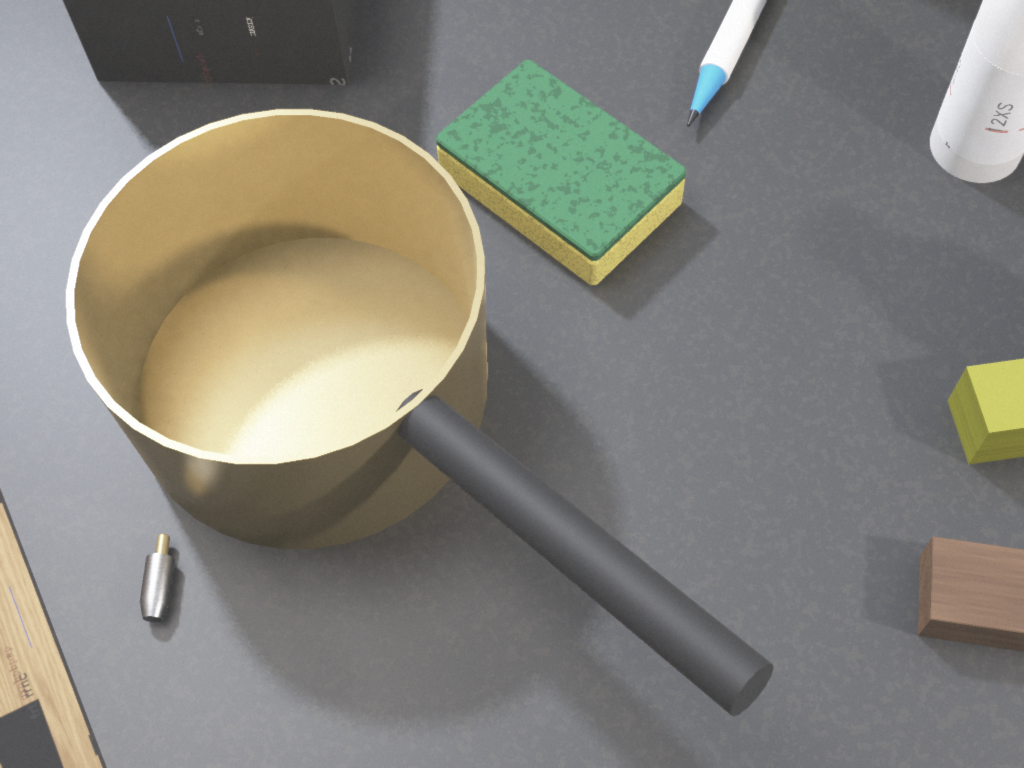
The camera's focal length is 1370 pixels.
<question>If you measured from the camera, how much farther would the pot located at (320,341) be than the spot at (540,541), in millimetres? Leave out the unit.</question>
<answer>157</answer>
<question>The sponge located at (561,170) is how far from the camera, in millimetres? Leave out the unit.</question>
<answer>662</answer>
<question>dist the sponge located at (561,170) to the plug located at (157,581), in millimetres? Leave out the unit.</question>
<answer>267</answer>
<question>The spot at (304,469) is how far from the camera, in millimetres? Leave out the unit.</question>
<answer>527</answer>
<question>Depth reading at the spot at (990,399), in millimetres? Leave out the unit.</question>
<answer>593</answer>
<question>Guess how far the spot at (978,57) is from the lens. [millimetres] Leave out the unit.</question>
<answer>625</answer>
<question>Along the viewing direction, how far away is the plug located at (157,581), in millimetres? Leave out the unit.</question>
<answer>585</answer>
